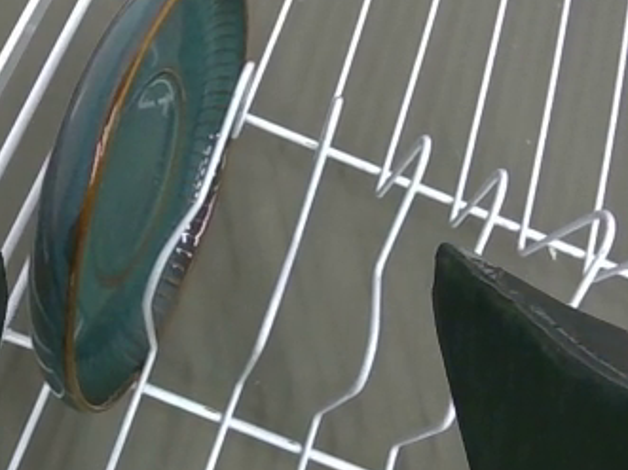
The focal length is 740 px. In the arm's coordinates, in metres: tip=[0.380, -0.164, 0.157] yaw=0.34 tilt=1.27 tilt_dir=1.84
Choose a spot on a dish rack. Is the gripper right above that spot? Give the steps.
Dish rack: pixel (498, 69)
Spot straight below the gripper: (154, 343)
Error right in the picture ~ 0.160 m
Error up in the picture ~ 0.135 m
Picture right, in the arm's axes = (cos(yaw), sin(yaw)) = (cos(0.34), sin(0.34)) = (0.943, 0.333)
Picture up, in the arm's axes = (-sin(yaw), cos(yaw)) = (-0.333, 0.943)
Move = error right * picture right + error up * picture up = 0.160 * (0.943, 0.333) + 0.135 * (-0.333, 0.943) = (0.106, 0.181) m
New position = tip + move = (0.380, -0.164) + (0.106, 0.181) = (0.486, 0.017) m
Distance to move = sqrt(0.106**2 + 0.181**2) = 0.210 m
Lined up (within 0.02 m)? 0.210 >= 0.02, so no
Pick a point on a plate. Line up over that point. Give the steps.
Plate: pixel (101, 258)
Spot straight below the gripper: (154, 343)
Error right in the picture ~ -0.020 m
Error up in the picture ~ 0.011 m
Picture right, in the arm's axes = (cos(yaw), sin(yaw)) = (cos(0.34), sin(0.34)) = (0.943, 0.333)
Picture up, in the arm's axes = (-sin(yaw), cos(yaw)) = (-0.333, 0.943)
Move = error right * picture right + error up * picture up = -0.020 * (0.943, 0.333) + 0.011 * (-0.333, 0.943) = (-0.023, 0.004) m
New position = tip + move = (0.380, -0.164) + (-0.023, 0.004) = (0.357, -0.160) m
Distance to move = sqrt((-0.023)**2 + 0.004**2) = 0.023 m
Lined up before moving (within 0.02 m)? 0.023 >= 0.02, so no
